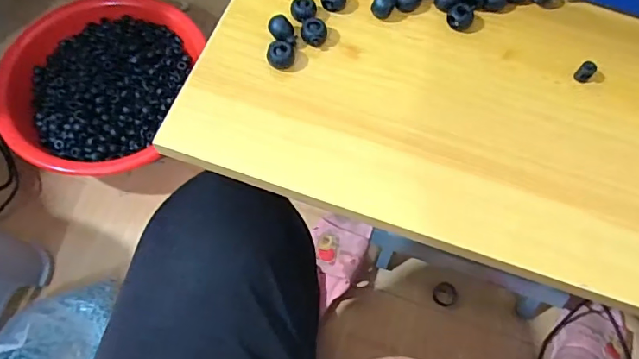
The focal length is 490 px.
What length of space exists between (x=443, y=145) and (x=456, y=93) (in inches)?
1.50

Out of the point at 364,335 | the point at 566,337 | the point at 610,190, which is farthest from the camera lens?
the point at 364,335

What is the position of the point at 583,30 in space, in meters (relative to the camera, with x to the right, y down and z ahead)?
(0.181, -0.102, 0.340)

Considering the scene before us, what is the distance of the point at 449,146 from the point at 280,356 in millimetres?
174

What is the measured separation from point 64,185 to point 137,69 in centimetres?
21.9

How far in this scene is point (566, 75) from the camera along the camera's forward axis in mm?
324

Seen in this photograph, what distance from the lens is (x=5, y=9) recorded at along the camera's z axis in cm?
113.6

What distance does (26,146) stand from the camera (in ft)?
2.399

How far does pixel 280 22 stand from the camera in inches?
12.73

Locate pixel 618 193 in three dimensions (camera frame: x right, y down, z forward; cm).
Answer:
(17.9, 0.9, 29.6)

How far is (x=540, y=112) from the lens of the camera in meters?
0.313

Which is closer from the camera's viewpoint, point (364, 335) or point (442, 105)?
point (442, 105)

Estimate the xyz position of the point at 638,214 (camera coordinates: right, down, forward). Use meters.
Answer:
(0.188, 0.021, 0.292)

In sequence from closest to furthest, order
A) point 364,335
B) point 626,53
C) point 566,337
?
point 626,53 → point 566,337 → point 364,335

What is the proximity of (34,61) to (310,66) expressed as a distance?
0.682 meters

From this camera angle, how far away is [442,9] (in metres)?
0.340

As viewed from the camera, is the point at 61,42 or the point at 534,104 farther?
the point at 61,42

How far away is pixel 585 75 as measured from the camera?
31.9 centimetres

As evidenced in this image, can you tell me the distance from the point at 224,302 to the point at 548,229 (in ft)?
0.682

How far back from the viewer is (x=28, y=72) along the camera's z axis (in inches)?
31.82

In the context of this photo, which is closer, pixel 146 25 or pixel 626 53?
pixel 626 53

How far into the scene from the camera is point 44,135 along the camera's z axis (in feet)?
2.492

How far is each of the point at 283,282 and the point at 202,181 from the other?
0.095 m
